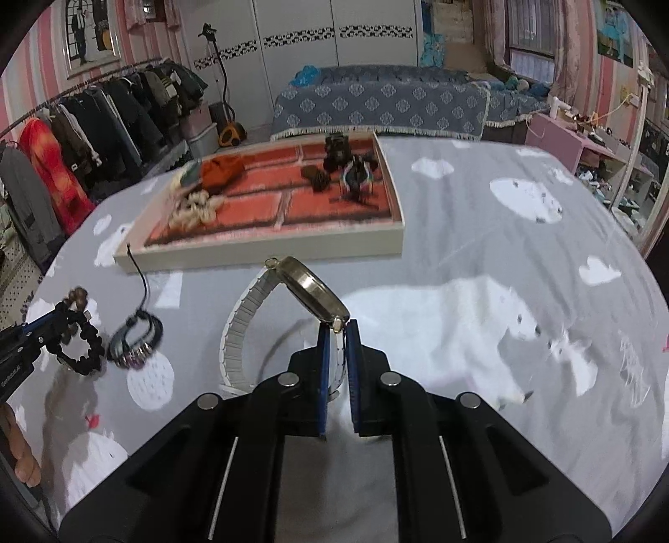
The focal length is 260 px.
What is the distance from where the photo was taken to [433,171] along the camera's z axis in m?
0.310

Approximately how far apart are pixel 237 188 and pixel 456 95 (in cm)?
148.6

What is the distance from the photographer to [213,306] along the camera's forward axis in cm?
20.8

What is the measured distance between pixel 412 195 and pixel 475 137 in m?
1.523

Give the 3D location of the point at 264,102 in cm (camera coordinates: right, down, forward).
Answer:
(-91.9, -217.8, 285.0)

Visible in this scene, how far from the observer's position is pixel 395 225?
199mm

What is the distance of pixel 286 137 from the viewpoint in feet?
4.463

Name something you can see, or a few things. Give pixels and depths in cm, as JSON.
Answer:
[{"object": "watch", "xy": [289, 310], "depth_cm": 19.9}, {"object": "grey bedspread", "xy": [460, 234], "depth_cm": 22.6}]

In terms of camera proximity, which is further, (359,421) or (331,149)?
(331,149)

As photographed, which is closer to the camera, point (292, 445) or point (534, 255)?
point (292, 445)

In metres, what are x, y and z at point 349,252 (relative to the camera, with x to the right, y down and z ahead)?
(0.013, -0.012, 0.220)

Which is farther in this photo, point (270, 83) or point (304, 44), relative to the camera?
point (270, 83)

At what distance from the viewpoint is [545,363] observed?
5.13 inches

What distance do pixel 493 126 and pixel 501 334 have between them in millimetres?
1729

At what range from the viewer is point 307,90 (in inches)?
46.77

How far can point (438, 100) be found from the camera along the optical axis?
119.3cm

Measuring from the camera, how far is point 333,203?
0.944 ft

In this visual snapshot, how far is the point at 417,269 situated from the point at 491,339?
0.085m
